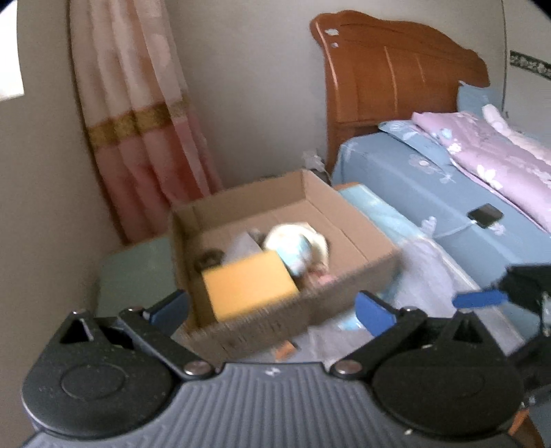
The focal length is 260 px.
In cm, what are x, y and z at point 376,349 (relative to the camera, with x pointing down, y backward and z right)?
(3.4, -6.5, 3.0)

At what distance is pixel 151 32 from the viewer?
1.555 feet

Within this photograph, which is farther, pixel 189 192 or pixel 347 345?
pixel 189 192

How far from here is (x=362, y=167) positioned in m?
1.022

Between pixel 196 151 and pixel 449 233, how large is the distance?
0.843 metres

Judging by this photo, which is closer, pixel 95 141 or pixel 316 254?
pixel 316 254

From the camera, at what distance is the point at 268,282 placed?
0.308m

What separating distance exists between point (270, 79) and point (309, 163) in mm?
497

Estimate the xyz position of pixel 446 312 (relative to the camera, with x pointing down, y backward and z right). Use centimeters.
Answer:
(11.1, -28.2, 23.9)

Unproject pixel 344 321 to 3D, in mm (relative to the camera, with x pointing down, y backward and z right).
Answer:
(109, -291, 87)

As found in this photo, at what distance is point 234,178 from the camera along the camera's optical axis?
1237 millimetres

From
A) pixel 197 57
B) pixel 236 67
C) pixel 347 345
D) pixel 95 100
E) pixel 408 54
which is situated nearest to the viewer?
pixel 347 345

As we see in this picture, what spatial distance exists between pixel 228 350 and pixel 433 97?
1653 millimetres

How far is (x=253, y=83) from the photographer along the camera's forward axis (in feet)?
3.351

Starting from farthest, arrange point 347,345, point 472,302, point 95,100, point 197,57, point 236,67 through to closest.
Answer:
point 236,67 > point 197,57 > point 95,100 > point 347,345 > point 472,302

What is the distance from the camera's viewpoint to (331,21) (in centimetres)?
86.8

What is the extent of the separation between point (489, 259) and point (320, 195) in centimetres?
55.8

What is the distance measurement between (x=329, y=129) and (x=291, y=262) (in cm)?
102.5

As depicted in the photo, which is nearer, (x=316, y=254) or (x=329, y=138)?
(x=316, y=254)

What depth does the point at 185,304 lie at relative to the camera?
129mm

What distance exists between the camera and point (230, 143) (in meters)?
1.137

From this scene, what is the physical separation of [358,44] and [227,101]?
0.693 meters

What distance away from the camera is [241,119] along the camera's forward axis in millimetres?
1097
